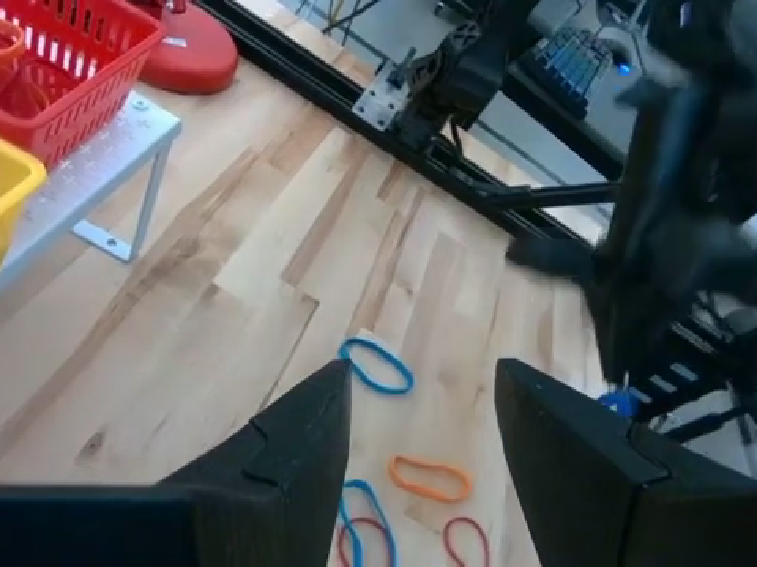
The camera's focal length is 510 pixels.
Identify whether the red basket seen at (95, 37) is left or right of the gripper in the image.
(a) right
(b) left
b
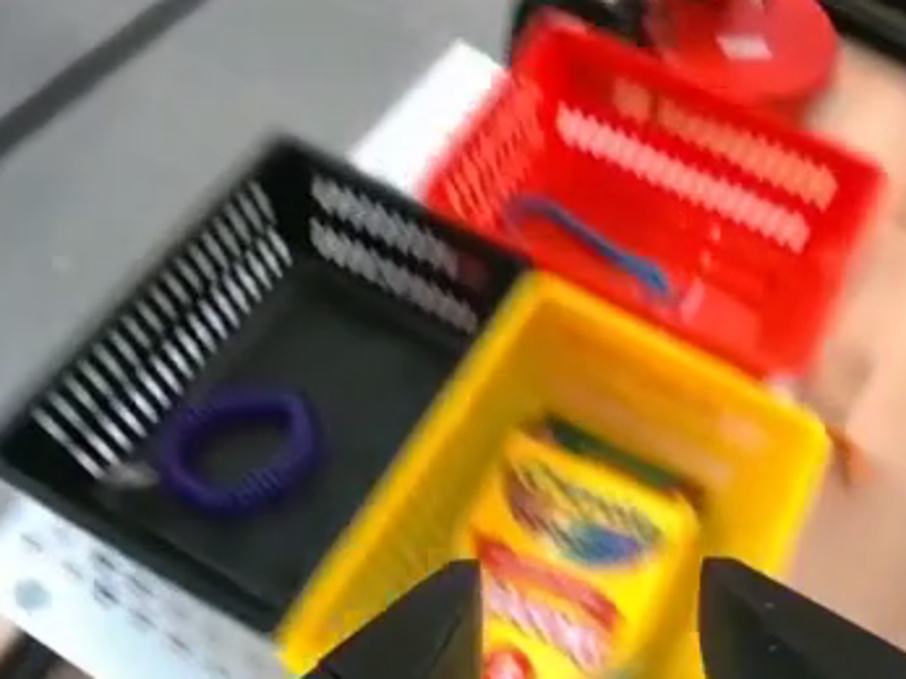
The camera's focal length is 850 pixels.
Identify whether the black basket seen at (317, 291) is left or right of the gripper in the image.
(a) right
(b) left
b
